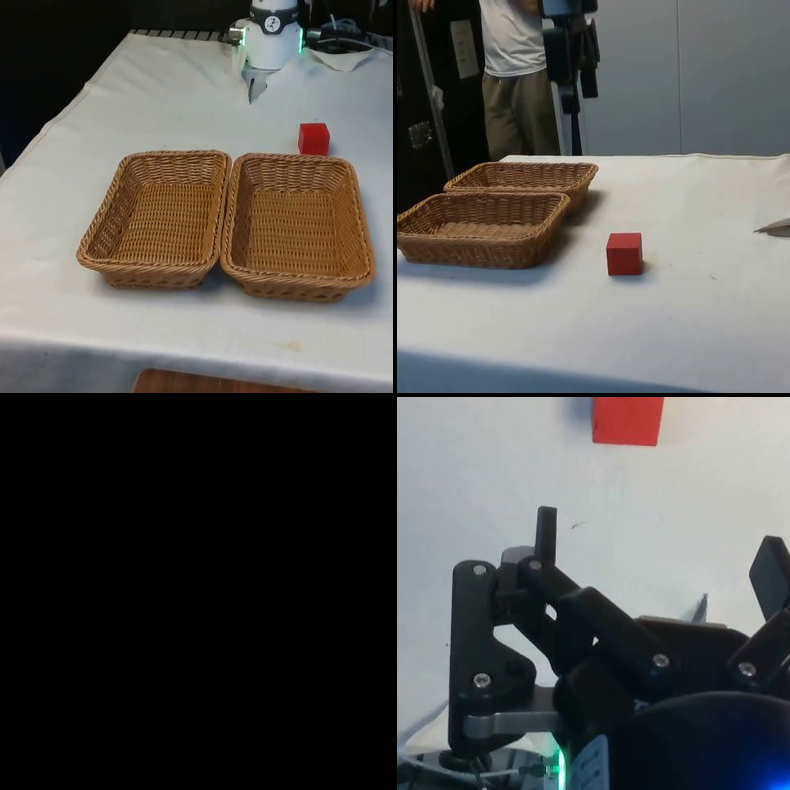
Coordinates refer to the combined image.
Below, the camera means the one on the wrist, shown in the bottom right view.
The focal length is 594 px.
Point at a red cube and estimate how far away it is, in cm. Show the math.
Position in the image: (629, 409)
Endpoints: (592, 405), (662, 410)
Span in pixels = sqrt((662 - 592)^2 + (410 - 405)^2) = 70 px
Actual span ≈ 5.1 cm
Depth = focal length * actual span / span in pixels = 594 * 5.1 / 70 = 43.3 cm
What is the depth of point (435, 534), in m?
0.56
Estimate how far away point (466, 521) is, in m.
0.55
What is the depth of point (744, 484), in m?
0.53
